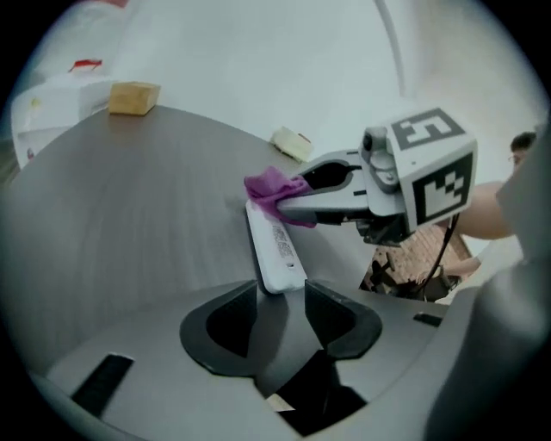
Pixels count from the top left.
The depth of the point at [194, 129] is 28.7 cm.
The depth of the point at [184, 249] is 9.5 cm.
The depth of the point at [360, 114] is 80.9 cm.
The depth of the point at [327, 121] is 76.0 cm.
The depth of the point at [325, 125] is 78.5 cm.
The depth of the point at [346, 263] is 22.9 cm.
